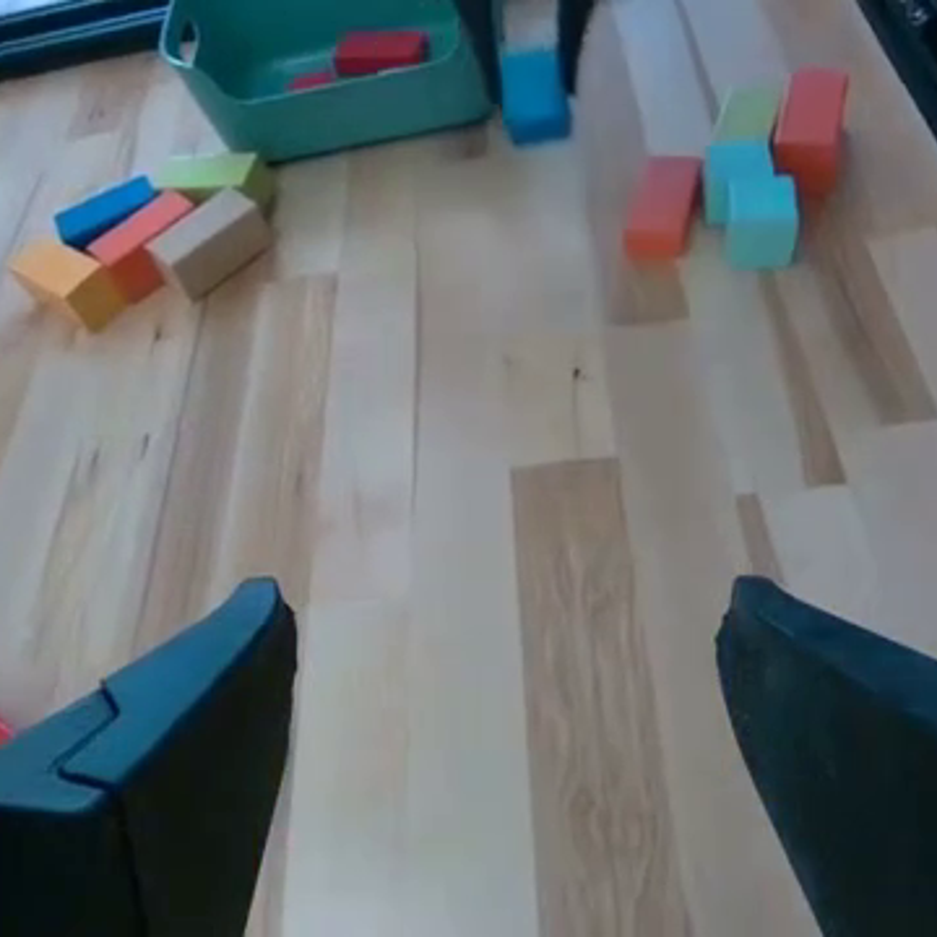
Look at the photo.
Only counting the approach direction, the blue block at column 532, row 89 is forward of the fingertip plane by 35.2 centimeters.
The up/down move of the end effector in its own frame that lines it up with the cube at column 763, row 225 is 3.1 centimeters up.
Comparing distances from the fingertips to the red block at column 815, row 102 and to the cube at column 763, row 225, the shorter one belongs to the cube.
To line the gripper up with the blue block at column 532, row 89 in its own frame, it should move 4.0 centimeters right and 9.2 centimeters up.
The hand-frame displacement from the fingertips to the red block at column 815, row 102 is 18.8 centimeters right, 8.8 centimeters up and 37.1 centimeters forward.
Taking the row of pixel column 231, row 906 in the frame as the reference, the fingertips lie above it.
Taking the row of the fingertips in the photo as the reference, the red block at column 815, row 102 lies above it.
